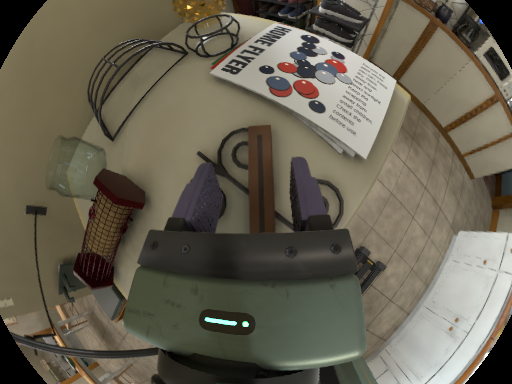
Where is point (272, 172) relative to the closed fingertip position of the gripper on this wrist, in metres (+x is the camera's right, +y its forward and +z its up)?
(0.021, 0.068, 0.013)

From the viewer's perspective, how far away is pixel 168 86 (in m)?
0.255

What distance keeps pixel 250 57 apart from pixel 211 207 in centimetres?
25.8

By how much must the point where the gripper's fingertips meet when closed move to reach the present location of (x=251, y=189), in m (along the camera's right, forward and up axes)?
(-0.003, 0.069, -0.007)

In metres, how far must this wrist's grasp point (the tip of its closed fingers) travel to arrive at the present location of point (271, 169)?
0.073

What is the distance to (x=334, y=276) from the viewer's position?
52 millimetres

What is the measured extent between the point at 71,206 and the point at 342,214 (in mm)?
858

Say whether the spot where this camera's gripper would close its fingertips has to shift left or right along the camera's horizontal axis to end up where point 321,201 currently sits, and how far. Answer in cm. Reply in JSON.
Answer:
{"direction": "right", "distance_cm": 3.6}

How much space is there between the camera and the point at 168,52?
0.276 meters

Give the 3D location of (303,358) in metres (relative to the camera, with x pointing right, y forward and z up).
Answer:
(0.014, 0.033, -0.050)

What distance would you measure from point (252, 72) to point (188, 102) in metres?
0.114

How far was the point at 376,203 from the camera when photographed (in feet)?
3.220

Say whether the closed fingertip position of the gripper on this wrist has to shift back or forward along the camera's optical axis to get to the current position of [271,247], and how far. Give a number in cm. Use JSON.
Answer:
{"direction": "back", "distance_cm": 6.8}

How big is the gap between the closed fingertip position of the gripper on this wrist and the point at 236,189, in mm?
86

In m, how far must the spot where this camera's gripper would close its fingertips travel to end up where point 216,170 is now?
0.097

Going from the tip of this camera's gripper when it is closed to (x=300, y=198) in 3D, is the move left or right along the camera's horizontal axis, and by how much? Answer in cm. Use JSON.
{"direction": "right", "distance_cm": 2.5}

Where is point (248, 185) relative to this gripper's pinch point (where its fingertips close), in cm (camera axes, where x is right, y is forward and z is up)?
(-0.7, 8.1, -0.2)

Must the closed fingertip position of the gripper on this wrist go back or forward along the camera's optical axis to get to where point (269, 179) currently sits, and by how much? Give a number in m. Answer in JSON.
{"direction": "forward", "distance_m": 0.067}

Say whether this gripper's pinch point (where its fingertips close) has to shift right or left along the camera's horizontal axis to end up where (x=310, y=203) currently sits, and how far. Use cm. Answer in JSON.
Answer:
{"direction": "right", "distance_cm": 2.9}

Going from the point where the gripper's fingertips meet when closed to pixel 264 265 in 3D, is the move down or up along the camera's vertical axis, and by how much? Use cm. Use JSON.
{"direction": "down", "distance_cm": 3.7}
